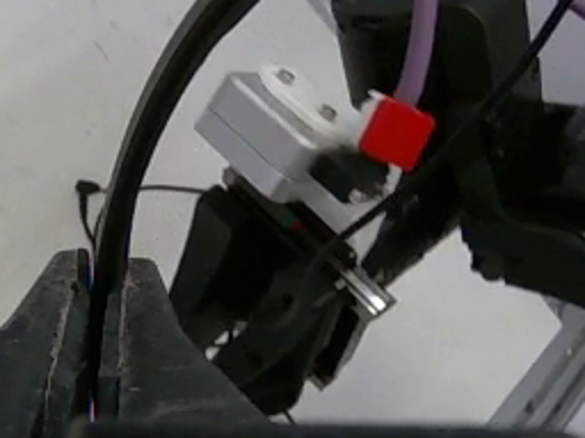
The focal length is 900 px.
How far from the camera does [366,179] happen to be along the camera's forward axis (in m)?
0.30

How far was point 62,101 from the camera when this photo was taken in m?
0.57

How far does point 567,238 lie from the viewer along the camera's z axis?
34.5 cm

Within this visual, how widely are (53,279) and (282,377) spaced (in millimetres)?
253

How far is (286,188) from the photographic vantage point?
29.3 cm

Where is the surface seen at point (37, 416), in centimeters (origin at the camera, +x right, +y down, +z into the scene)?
(-2.3, 1.8, 8.0)

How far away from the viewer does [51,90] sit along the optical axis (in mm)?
568

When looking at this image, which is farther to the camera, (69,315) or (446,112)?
(446,112)

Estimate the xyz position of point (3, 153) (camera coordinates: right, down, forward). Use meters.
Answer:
(-0.178, -0.040, 0.535)

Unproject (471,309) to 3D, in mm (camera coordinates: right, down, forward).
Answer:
(130, 66, 699)

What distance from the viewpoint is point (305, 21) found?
710 mm

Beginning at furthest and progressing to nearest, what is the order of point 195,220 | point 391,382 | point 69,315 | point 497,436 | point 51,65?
point 391,382 → point 51,65 → point 195,220 → point 69,315 → point 497,436

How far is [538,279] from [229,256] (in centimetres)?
11.8

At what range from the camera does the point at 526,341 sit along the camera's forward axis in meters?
0.72

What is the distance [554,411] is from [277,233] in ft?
1.43

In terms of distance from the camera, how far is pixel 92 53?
23.40 inches

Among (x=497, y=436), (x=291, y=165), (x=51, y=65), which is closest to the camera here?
(x=497, y=436)

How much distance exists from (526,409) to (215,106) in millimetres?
474

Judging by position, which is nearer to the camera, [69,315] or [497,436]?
[497,436]

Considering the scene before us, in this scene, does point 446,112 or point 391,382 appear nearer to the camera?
point 446,112

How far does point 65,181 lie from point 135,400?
48.5 centimetres

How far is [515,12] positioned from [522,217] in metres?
0.08

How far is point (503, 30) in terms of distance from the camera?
13.72 inches
